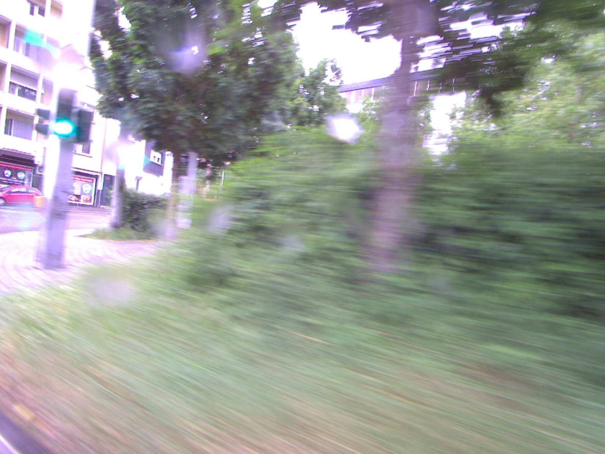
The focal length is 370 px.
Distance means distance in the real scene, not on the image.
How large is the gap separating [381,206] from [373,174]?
257mm

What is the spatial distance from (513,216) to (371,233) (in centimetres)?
111

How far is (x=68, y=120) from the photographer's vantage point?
639 cm

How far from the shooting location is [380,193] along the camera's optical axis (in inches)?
117

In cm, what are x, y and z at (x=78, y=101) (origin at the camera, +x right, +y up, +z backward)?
(-401, 215, -679)

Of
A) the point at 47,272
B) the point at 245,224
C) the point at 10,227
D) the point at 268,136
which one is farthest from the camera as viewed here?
the point at 10,227

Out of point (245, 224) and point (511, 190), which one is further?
point (245, 224)

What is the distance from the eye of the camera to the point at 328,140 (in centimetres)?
413

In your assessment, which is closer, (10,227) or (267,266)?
(267,266)

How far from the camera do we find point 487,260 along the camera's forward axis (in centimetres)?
298

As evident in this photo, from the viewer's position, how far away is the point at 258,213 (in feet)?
11.7

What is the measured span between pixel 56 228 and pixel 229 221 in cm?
473

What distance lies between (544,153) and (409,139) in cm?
139

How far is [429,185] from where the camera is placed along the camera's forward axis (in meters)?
3.35

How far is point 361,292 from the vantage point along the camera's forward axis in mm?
3255

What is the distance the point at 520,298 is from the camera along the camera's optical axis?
2.62 metres

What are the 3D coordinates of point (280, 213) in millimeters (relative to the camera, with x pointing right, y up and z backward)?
(-199, 112, -3405)

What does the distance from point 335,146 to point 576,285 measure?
2.41 meters

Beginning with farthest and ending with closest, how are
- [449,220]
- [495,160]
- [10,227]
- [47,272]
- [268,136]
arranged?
[10,227] → [47,272] → [268,136] → [495,160] → [449,220]

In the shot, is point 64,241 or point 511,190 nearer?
point 511,190

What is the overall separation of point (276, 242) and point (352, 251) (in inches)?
33.7

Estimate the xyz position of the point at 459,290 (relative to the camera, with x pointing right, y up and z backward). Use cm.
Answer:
(126, -49, -295)

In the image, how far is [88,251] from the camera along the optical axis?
892cm
